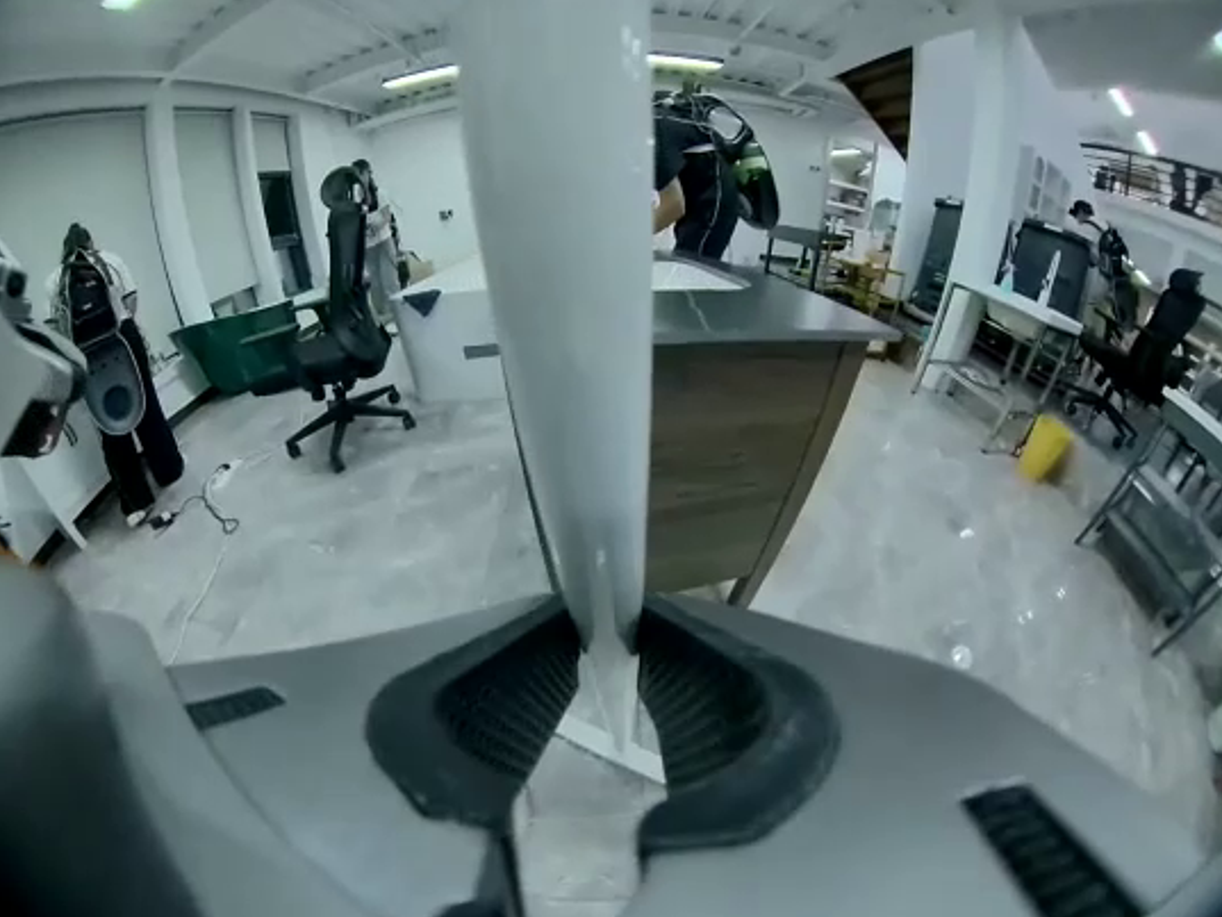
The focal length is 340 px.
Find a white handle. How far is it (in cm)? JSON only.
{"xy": [558, 240], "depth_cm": 5.6}
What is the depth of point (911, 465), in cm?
124.4
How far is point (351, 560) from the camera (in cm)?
90.3
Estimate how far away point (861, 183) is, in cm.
355.4
